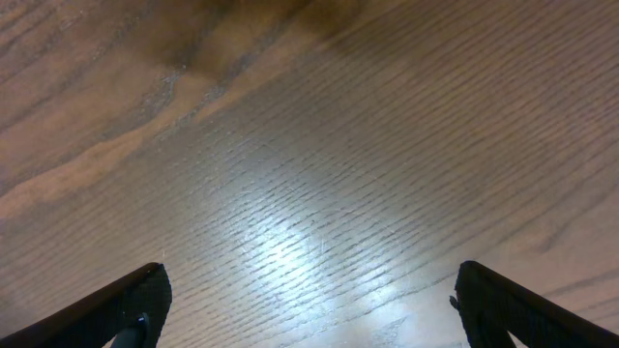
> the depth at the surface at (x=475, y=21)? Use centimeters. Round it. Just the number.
16
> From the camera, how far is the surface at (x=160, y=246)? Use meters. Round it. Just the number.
0.19
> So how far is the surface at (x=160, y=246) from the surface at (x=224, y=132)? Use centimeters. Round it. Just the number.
8
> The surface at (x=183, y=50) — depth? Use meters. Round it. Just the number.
0.16
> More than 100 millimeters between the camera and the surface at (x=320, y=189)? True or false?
True
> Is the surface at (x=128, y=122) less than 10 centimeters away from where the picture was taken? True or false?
False
